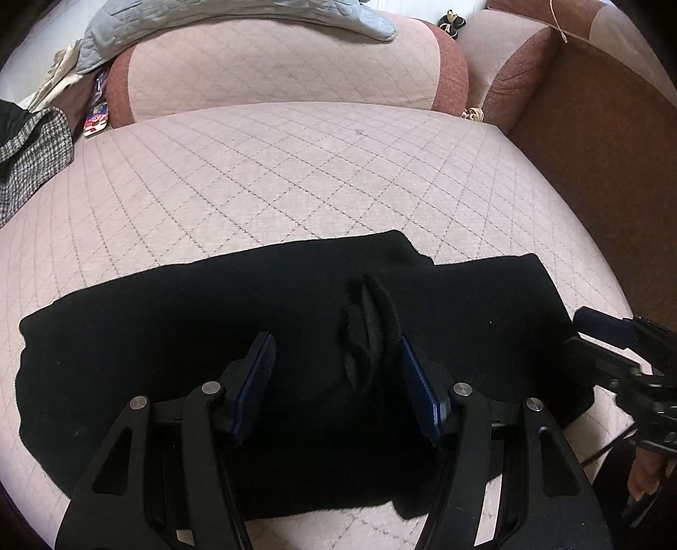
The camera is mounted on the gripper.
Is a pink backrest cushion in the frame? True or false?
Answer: True
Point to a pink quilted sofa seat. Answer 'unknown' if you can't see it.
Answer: <295, 169>
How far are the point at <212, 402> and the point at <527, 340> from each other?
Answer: It comes to 6.7 inches.
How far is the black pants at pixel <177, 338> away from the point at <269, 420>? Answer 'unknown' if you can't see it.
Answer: It comes to 2.5 inches.
